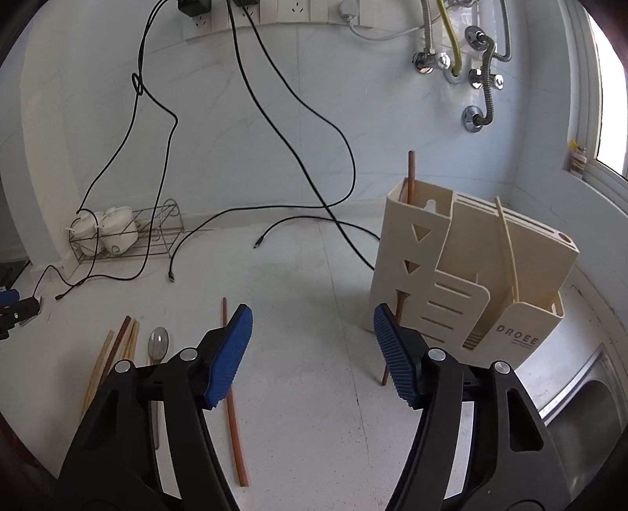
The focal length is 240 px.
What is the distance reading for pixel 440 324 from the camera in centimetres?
21.1

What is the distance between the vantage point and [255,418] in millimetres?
190

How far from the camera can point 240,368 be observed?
0.785 ft

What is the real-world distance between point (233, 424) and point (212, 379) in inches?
7.03

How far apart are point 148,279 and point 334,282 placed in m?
0.327

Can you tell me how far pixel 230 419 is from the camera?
0.186 m

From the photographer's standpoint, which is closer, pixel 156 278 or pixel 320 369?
pixel 320 369

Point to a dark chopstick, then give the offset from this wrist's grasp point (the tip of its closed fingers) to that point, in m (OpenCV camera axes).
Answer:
[234, 413], offset (-0.080, 0.129, 0.064)

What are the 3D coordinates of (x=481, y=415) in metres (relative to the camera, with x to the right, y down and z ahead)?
(0.055, 0.054, 0.049)

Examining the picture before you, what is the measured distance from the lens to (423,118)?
40.0 cm

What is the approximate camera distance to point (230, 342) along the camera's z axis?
0.087 meters

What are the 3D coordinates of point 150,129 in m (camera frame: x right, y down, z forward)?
(-0.323, -0.237, 0.358)

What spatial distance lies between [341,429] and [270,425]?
6.8 centimetres

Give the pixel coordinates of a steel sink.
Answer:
(581, 413)

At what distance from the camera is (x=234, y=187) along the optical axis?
459 mm

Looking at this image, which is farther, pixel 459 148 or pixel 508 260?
pixel 459 148

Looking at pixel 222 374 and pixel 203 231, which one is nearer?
pixel 222 374

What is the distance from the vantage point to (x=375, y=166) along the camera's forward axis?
0.458 meters

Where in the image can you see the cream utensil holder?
[471, 283]

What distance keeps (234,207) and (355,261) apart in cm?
27.1
